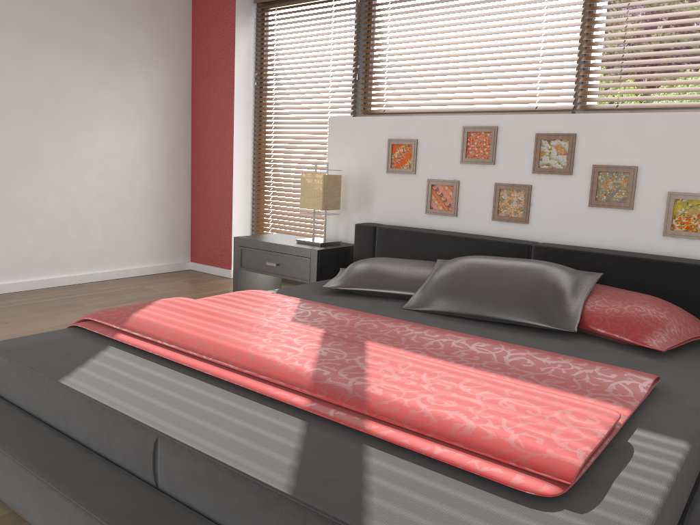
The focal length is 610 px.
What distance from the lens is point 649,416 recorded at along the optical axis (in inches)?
60.3

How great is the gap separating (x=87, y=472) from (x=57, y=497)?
0.28 feet

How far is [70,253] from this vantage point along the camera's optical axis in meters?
4.17

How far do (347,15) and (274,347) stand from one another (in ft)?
9.61

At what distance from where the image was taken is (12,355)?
1.76m

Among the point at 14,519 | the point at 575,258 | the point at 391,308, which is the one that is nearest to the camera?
the point at 14,519

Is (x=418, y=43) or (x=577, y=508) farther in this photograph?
(x=418, y=43)

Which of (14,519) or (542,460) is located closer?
(542,460)

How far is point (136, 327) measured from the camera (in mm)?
1961

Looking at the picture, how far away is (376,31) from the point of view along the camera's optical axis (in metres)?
3.97

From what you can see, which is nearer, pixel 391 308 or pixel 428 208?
pixel 391 308

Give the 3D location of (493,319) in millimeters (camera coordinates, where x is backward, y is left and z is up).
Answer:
(-2363, -561, -223)

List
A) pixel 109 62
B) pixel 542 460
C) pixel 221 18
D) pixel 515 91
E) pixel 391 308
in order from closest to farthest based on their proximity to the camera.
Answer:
1. pixel 542 460
2. pixel 391 308
3. pixel 515 91
4. pixel 109 62
5. pixel 221 18

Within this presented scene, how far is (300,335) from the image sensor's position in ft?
6.32

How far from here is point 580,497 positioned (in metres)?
1.13

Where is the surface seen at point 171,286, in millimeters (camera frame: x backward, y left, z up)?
(-4309, 1271, -168)

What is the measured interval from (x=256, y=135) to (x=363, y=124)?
1.29 metres

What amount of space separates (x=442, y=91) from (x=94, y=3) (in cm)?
242

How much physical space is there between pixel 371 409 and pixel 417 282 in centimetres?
139

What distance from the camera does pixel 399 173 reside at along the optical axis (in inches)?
141

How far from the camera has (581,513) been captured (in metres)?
1.08

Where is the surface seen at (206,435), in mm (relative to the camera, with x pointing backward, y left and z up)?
(-1310, 309, -374)

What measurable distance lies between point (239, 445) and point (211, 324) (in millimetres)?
793
